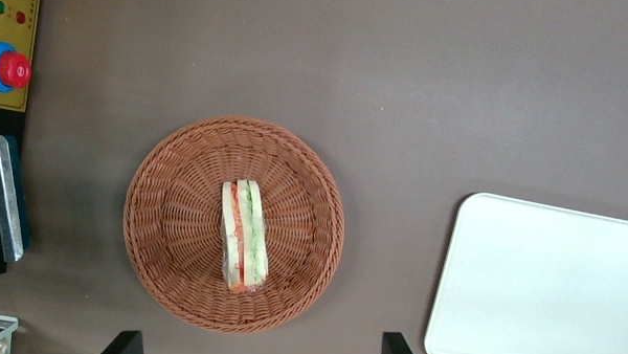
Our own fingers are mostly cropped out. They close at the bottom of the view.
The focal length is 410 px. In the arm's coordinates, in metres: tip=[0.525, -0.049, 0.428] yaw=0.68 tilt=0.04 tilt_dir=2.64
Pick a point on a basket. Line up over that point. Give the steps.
Basket: at (173, 202)
Spot straight below the gripper: (290, 207)
Error right in the picture ≈ -0.165 m
Error up in the picture ≈ 0.007 m
Picture right, in the arm's axes = (cos(yaw), sin(yaw)) = (cos(0.68), sin(0.68)) = (0.778, 0.629)
Picture up, in the arm's axes = (-sin(yaw), cos(yaw)) = (-0.629, 0.778)
Move = error right · picture right + error up · picture up = -0.165 · (0.778, 0.629) + 0.007 · (-0.629, 0.778) = (-0.133, -0.098) m
New position = tip + move = (0.525, -0.049) + (-0.133, -0.098) = (0.392, -0.147) m
Length of the move = √((-0.133)² + (-0.098)²) = 0.165 m
Already lined up (within 0.02 m)? 0.165 ≥ 0.02, so no
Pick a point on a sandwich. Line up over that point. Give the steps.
Sandwich: at (245, 255)
Spot straight below the gripper: (290, 207)
Error right in the picture ≈ -0.052 m
Error up in the picture ≈ -0.047 m
Picture right, in the arm's axes = (cos(yaw), sin(yaw)) = (cos(0.68), sin(0.68)) = (0.778, 0.629)
Picture up, in the arm's axes = (-sin(yaw), cos(yaw)) = (-0.629, 0.778)
Move = error right · picture right + error up · picture up = -0.052 · (0.778, 0.629) + (-0.047) · (-0.629, 0.778) = (-0.011, -0.069) m
New position = tip + move = (0.525, -0.049) + (-0.011, -0.069) = (0.514, -0.118) m
Length of the move = √((-0.011)² + (-0.069)²) = 0.070 m
Already lined up (within 0.02 m)? 0.070 ≥ 0.02, so no
